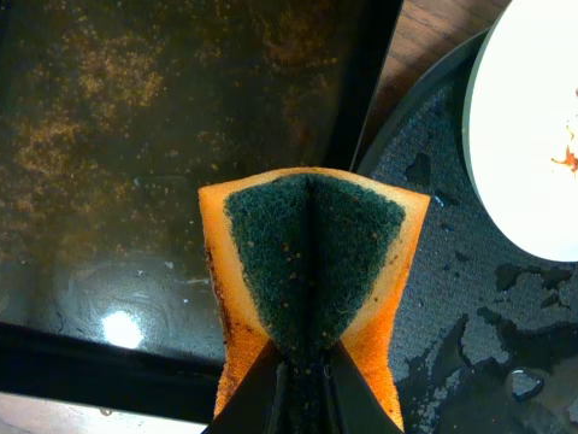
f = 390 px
the spot at (245,263) depth value = 8 cm
the spot at (428,351) depth value = 25 cm
the spot at (71,76) depth value = 20 cm
the spot at (76,52) depth value = 20 cm
the spot at (528,125) depth value = 23 cm
the spot at (12,135) depth value = 20 cm
